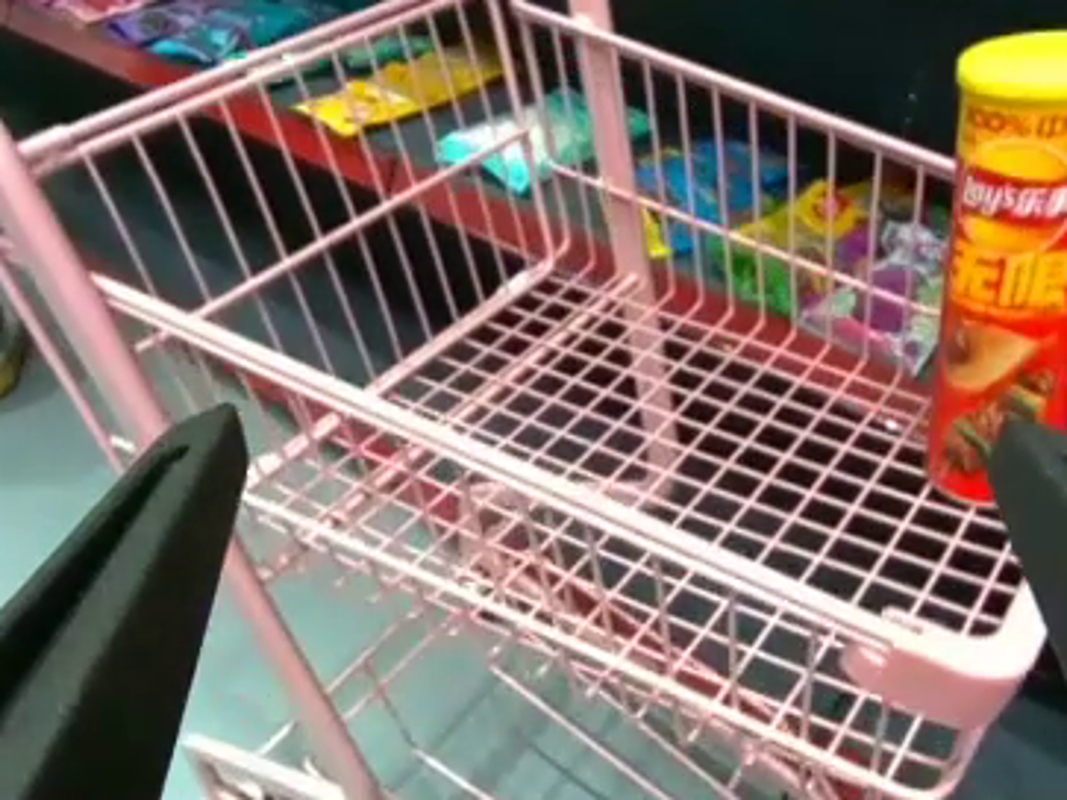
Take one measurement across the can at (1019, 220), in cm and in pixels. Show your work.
True size ≈ 21.0 cm
Opposite edges: (957, 495), (1062, 31)
Size in pixels = √((1062 − 957)² + (495 − 31)²) = 476 px
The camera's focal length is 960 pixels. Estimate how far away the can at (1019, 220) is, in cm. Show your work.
Depth = focal length × true size ÷ size in pixels = 960 × 21.0 ÷ 476 = 42.4 cm
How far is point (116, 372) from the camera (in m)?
0.42
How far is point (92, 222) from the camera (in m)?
1.88
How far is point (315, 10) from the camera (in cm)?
124.2
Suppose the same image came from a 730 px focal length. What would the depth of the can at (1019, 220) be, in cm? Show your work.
Depth = focal length × true size ÷ size in pixels = 730 × 21.0 ÷ 476 = 32.2 cm
